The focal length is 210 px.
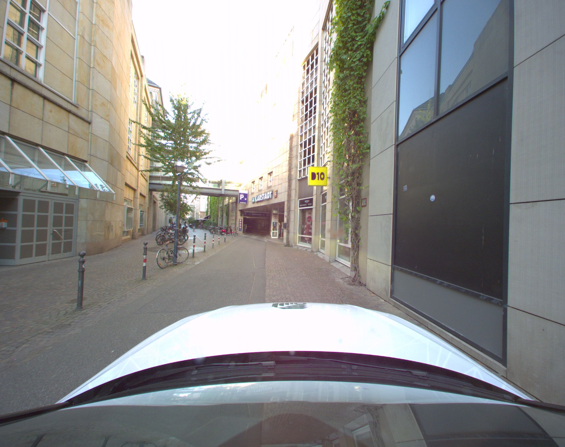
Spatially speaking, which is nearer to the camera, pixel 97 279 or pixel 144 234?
pixel 97 279

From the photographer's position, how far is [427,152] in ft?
11.0

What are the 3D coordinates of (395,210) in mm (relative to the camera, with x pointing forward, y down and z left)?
(4119, -229, -2126)

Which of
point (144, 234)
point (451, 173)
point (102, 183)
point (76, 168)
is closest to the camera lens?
point (451, 173)

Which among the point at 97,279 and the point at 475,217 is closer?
the point at 475,217

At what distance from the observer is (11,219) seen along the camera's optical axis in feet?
22.0

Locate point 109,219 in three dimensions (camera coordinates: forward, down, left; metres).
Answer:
(10.21, -0.15, 8.56)

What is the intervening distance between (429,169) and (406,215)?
32.9 inches

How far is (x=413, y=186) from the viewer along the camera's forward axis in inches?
142

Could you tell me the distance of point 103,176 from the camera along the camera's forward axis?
945 centimetres

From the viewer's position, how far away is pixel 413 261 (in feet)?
11.8

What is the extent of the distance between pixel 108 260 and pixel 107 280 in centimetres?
342

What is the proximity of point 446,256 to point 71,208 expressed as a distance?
1205cm

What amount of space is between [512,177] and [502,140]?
408mm

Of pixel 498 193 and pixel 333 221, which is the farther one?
pixel 333 221

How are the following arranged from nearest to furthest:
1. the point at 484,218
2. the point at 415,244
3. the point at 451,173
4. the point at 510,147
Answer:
the point at 510,147
the point at 484,218
the point at 451,173
the point at 415,244

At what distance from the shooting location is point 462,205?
8.83 feet

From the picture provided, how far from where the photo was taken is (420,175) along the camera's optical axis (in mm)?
3448

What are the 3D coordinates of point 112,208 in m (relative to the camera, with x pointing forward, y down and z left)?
(10.64, -0.71, 8.75)

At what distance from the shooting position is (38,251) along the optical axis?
7.25 metres

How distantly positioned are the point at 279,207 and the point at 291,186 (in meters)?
6.56

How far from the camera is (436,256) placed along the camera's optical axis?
10.1ft

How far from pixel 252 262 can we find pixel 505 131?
7700 millimetres
